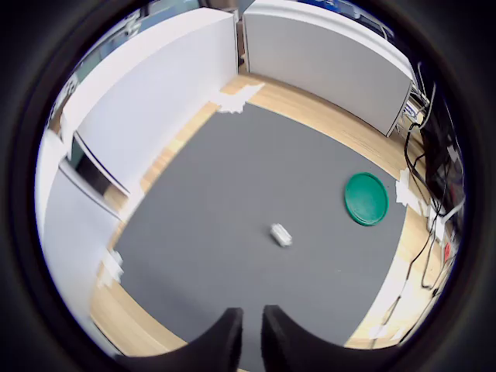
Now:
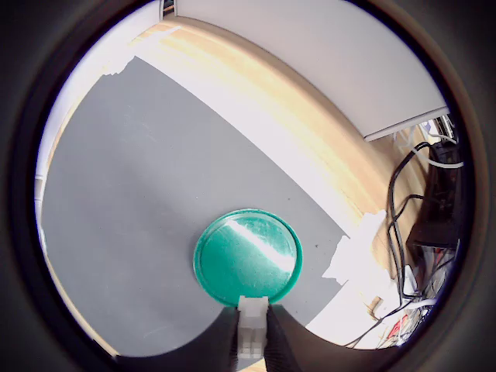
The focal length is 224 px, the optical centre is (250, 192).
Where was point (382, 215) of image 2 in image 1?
[408, 170]
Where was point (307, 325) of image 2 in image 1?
[402, 235]
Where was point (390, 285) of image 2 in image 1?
[429, 208]
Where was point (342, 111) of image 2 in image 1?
[373, 126]
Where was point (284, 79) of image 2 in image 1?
[344, 116]
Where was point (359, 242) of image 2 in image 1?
[403, 183]
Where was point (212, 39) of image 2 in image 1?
[296, 95]
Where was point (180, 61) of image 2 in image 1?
[289, 109]
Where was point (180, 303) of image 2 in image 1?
[343, 235]
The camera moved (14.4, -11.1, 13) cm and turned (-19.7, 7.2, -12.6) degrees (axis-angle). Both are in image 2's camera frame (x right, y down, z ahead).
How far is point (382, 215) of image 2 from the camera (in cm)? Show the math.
In image 1: (408, 170)
Lens distortion: too large to triangulate
Estimated depth ≈ 19.1 cm
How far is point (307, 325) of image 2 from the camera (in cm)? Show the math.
In image 1: (402, 235)
Lens distortion: too large to triangulate
Estimated depth ≈ 17.0 cm
